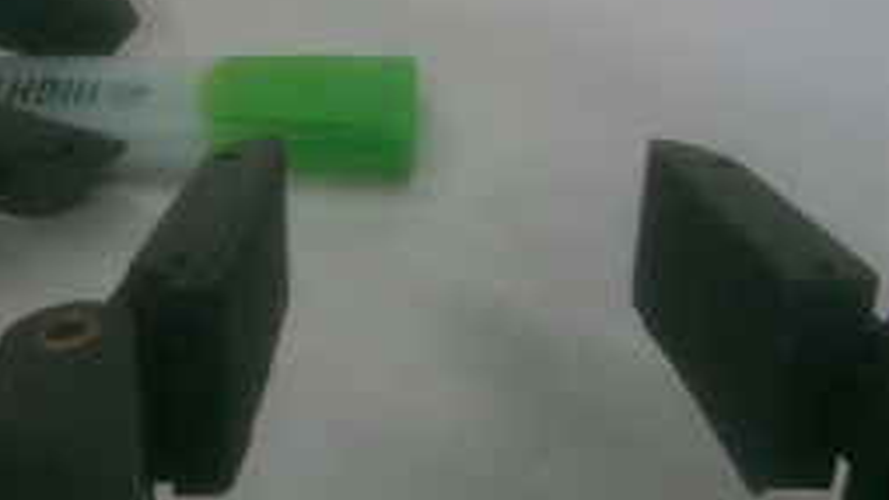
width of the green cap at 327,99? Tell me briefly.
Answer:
From the image, the width of the green cap at 327,99 is estimated at 0.02m.
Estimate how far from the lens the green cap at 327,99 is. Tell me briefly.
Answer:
The distance between the lens and the green cap at 327,99 is 0.15m.
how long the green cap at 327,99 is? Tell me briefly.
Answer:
The physical length of the green cap at 327,99 comes to roughly 0.04m.
